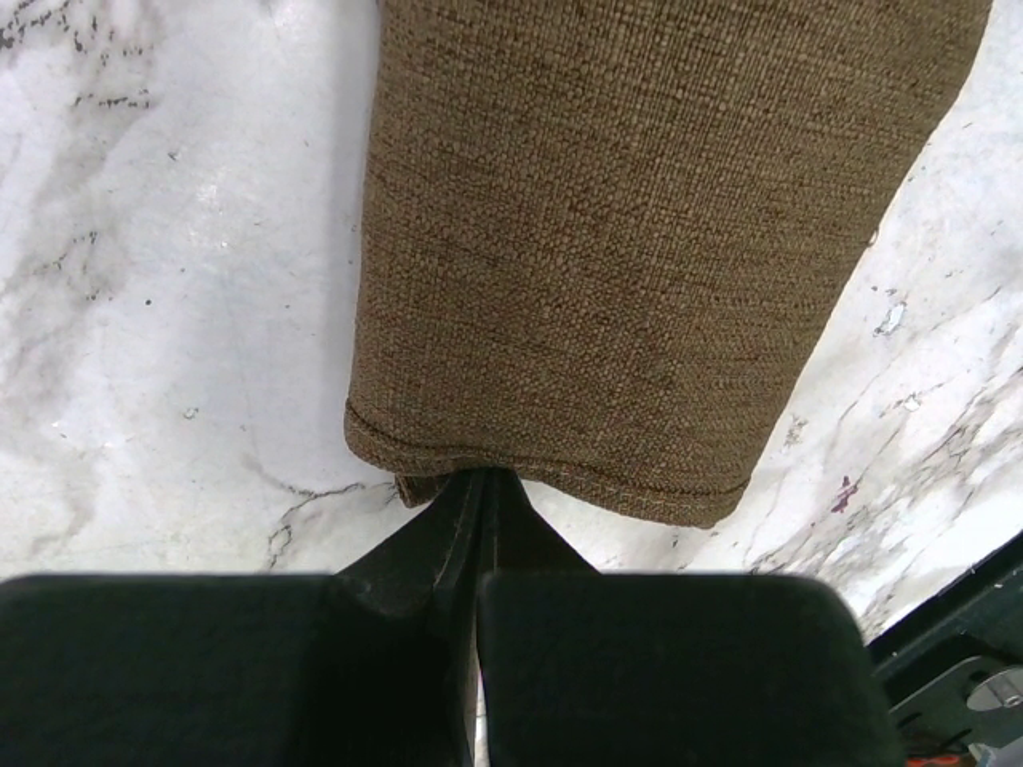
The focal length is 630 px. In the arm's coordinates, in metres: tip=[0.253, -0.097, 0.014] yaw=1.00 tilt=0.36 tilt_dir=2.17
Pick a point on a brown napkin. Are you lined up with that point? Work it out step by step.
Brown napkin: at (627, 198)
Going straight down, the gripper lands at: (486, 461)
Error right in the image ≈ 0.020 m
Error up in the image ≈ 0.069 m
Image right, in the arm's axes = (cos(yaw), sin(yaw)) = (cos(1.00), sin(1.00)) = (0.540, 0.841)
Image up, in the arm's axes = (-sin(yaw), cos(yaw)) = (-0.841, 0.540)
Move = error right × image right + error up × image up = 0.020 × (0.540, 0.841) + 0.069 × (-0.841, 0.540) = (-0.047, 0.054) m
New position = tip + move = (0.253, -0.097) + (-0.047, 0.054) = (0.206, -0.043) m
Length of the move = √((-0.047)² + 0.054²) = 0.072 m
Lined up (within 0.02 m)? 0.072 ≥ 0.02, so no
